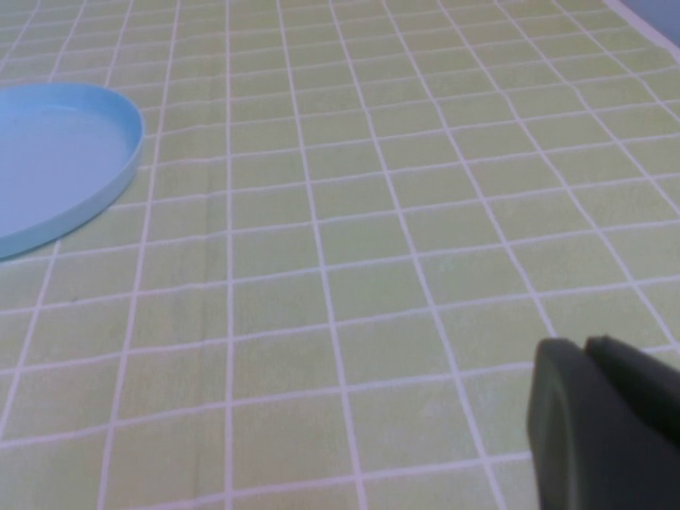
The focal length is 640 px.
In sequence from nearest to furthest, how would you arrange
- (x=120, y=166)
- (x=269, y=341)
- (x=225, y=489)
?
(x=225, y=489)
(x=269, y=341)
(x=120, y=166)

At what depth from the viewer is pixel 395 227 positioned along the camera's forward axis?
36.2 centimetres

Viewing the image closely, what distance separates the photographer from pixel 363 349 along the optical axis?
0.975 ft

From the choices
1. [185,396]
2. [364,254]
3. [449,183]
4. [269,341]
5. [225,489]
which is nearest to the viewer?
[225,489]

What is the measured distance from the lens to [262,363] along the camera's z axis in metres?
0.295

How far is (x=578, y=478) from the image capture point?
7.6 centimetres

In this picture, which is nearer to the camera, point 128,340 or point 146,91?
point 128,340

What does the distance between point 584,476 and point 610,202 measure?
32.1 cm

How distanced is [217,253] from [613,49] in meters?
0.361

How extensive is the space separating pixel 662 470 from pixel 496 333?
0.732 ft

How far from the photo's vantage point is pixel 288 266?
344mm

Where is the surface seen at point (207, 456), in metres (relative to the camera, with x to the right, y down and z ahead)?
(-0.052, 0.075, 0.261)

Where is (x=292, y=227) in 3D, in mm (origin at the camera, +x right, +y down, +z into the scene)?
(-26, -23, 368)

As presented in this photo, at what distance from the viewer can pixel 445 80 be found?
1.604 ft

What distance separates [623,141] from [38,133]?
39.9 cm

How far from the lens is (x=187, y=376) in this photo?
0.292 metres

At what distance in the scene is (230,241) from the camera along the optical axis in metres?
0.362

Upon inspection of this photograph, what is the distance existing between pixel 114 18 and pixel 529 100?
41.0 centimetres

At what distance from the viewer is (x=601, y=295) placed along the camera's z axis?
31.3 centimetres

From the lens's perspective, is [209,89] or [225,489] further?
[209,89]

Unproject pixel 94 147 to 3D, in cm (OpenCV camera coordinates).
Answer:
(-16.8, -8.4, 44.7)

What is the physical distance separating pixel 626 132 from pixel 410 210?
161 mm
